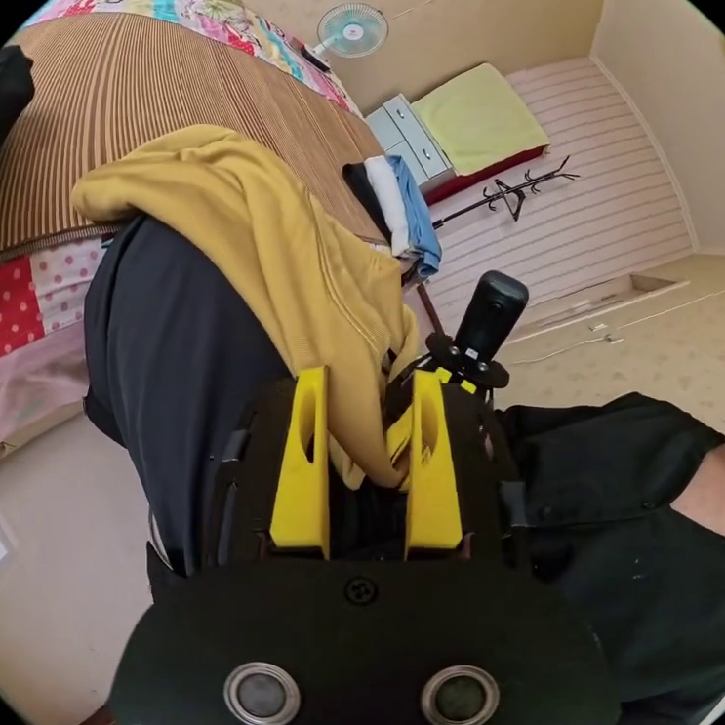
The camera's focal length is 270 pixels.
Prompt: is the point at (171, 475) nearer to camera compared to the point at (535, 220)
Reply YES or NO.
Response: YES

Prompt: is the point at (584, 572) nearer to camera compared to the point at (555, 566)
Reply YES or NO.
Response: YES

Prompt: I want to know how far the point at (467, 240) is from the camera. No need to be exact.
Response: 8 feet

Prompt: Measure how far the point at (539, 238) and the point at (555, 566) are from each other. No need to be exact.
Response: 10 feet

